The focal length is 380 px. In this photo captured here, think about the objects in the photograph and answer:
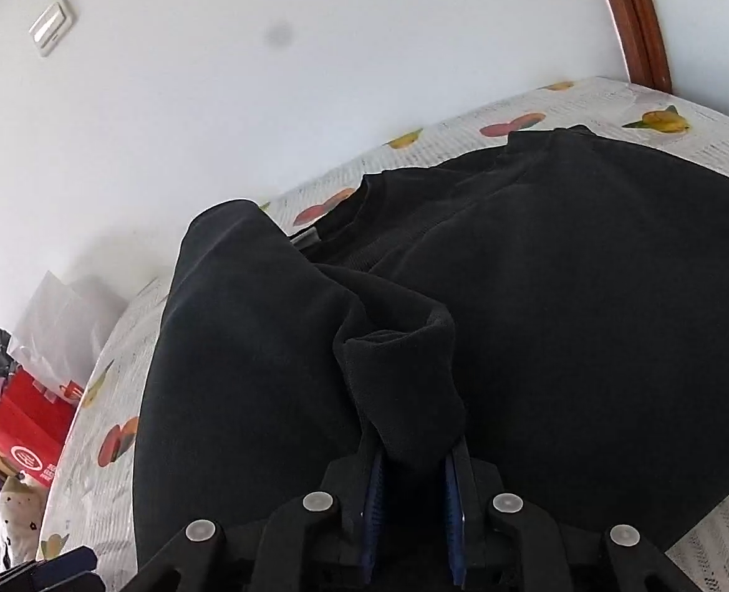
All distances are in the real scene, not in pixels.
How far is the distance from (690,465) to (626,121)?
35.2 cm

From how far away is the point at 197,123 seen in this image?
49.8 cm

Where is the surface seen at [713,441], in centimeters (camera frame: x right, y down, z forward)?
(13.7, 5.5, 9.6)

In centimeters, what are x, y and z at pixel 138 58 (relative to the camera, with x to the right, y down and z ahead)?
(-35.4, -36.3, 42.2)

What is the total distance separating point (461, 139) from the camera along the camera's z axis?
1.392 feet

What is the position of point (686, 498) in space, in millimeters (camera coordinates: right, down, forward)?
(118, 74, 89)

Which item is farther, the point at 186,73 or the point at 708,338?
the point at 186,73

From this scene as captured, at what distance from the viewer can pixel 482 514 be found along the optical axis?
7.1 centimetres

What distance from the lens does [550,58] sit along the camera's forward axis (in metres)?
0.460

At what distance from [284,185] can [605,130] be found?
1.459 feet

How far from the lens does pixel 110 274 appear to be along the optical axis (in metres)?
0.622

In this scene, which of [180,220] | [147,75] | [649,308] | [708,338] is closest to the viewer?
[708,338]

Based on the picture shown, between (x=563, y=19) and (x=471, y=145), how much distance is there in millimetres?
319

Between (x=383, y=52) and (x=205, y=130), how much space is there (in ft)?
0.920

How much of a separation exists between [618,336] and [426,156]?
1.112 feet

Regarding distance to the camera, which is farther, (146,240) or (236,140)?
(146,240)

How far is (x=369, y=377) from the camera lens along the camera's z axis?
12.0 cm

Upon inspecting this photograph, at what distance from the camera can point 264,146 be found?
53.1 cm

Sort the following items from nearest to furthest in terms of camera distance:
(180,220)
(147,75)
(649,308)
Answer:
(649,308) → (147,75) → (180,220)

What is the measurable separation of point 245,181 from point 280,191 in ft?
0.192

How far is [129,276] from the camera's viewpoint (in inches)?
24.73

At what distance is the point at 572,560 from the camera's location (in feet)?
0.177

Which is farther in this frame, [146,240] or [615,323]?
[146,240]
